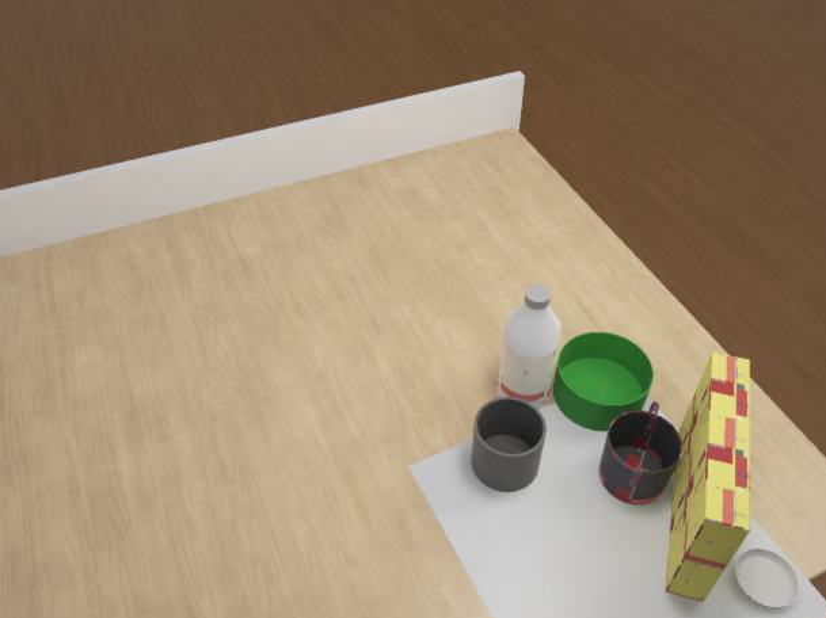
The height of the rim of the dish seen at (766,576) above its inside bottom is 0.8 cm.
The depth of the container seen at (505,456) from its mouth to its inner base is 7.6 cm.
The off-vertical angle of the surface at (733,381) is 90°.
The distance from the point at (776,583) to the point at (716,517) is 19.8 cm.
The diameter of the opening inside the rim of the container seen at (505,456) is 7.8 cm.
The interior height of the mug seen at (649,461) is 7.3 cm.
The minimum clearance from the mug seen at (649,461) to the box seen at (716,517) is 0.8 cm.
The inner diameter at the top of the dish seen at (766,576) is 6.5 cm.
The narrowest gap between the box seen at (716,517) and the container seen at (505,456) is 16.3 cm.
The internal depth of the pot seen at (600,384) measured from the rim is 5.3 cm.
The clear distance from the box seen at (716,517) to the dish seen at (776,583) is 3.1 cm.
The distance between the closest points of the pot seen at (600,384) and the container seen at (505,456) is 6.7 cm.
